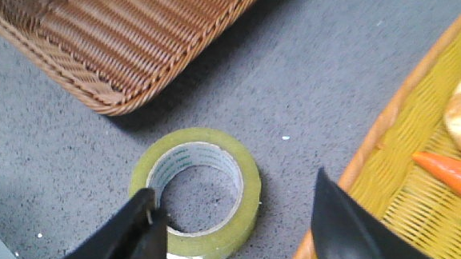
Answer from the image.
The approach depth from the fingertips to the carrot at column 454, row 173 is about 7.9 inches.
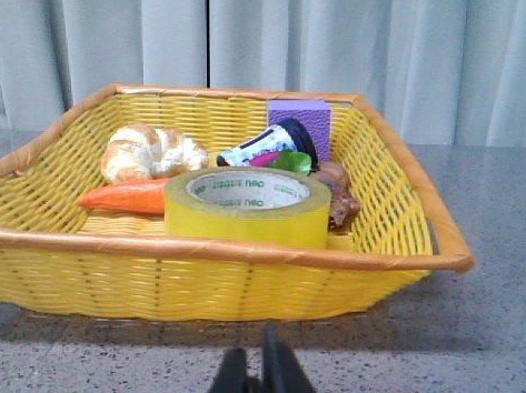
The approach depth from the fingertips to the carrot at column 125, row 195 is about 12.5 inches.
